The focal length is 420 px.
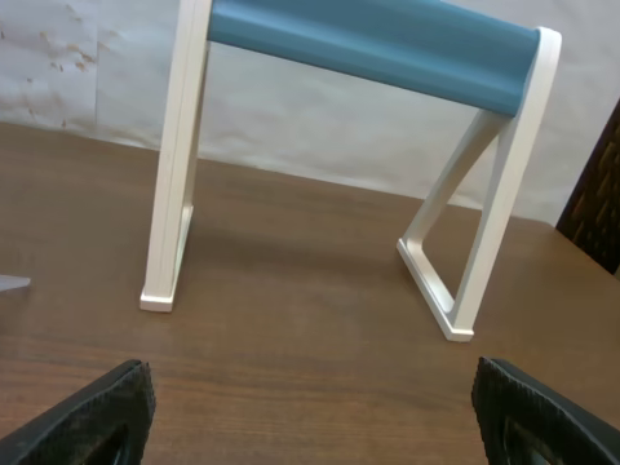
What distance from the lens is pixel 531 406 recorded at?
76 millimetres

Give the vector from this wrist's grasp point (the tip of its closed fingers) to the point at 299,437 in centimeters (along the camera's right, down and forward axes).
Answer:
(-0.9, 10.8, 18.8)

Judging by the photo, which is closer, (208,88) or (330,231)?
(330,231)

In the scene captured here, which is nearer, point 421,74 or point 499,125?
point 421,74

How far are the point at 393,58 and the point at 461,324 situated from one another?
0.257 m

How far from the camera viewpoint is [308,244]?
1.660 ft

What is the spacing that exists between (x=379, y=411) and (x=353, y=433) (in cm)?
3.2

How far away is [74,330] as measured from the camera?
317 millimetres

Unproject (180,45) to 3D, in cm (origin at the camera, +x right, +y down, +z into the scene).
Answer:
(-9.0, -13.0, 29.6)

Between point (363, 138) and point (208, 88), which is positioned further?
point (363, 138)

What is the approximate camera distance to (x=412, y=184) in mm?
714

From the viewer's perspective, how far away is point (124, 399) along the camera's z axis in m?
0.083

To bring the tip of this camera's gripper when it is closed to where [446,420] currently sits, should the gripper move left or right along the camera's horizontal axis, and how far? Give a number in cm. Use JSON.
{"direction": "right", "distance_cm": 10.6}

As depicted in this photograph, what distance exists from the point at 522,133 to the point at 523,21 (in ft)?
1.225

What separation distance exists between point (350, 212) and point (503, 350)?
0.905 ft

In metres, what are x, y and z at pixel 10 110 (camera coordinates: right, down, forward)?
(-0.406, -0.166, 0.577)

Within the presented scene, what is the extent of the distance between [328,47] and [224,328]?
0.240 m

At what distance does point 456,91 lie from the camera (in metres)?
0.347

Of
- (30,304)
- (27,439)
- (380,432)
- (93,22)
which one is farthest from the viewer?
(93,22)

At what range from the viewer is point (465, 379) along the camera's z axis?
0.376 m

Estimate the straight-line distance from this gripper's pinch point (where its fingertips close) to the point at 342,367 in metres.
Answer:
0.267

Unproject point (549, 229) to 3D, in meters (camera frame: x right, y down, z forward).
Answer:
(0.442, -0.006, 0.772)

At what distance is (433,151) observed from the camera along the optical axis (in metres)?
0.691

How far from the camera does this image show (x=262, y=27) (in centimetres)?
30.5

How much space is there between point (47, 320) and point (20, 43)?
41.7cm

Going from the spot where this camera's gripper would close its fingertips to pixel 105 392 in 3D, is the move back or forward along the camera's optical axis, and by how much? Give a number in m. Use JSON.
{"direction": "back", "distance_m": 0.021}

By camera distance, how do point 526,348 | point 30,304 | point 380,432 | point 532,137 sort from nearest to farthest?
1. point 380,432
2. point 30,304
3. point 532,137
4. point 526,348
